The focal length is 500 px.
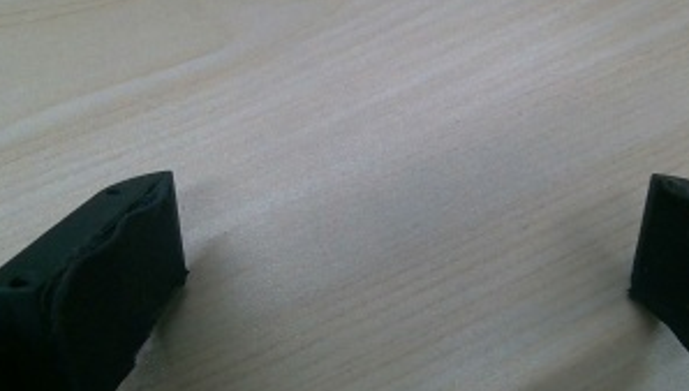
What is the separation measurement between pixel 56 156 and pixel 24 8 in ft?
0.162

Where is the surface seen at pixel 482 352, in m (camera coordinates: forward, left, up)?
(0.094, -0.026, -0.029)

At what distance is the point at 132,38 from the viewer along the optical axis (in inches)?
5.03

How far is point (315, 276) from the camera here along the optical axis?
0.101 m

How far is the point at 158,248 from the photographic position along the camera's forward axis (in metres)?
0.081

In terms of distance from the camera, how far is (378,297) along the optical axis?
99 mm

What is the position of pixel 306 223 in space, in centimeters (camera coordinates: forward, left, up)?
(10.5, 0.8, -0.6)

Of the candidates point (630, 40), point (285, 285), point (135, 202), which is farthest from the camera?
point (630, 40)

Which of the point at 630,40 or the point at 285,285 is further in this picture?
the point at 630,40

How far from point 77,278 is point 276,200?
49 millimetres

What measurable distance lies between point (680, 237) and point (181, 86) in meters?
0.107

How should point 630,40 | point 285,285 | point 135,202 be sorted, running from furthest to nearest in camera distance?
point 630,40
point 285,285
point 135,202

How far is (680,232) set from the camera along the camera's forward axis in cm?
7.5

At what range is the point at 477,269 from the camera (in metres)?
0.100

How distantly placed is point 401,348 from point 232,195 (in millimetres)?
47

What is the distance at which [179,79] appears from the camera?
0.122m

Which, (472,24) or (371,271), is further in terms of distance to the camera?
(472,24)

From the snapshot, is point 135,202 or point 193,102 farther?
point 193,102

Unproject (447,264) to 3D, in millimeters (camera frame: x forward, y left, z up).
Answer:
(101, -21, -14)

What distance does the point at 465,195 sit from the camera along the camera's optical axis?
10.6 cm

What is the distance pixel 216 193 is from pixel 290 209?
1.7cm

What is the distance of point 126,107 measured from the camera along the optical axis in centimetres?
11.9
